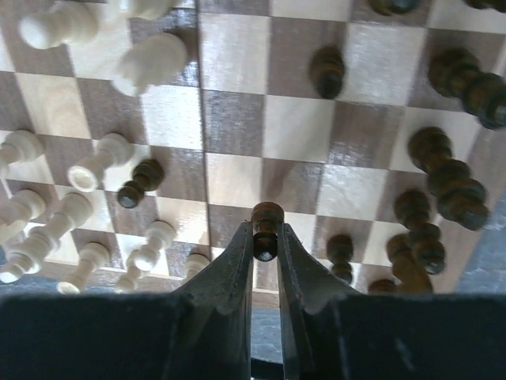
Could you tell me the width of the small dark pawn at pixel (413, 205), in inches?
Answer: 0.5 in.
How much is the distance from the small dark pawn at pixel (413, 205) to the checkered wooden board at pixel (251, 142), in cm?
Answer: 8.2 cm.
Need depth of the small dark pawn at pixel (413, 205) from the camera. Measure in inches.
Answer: 6.3 in.
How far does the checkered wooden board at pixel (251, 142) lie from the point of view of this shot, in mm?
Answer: 161 mm.
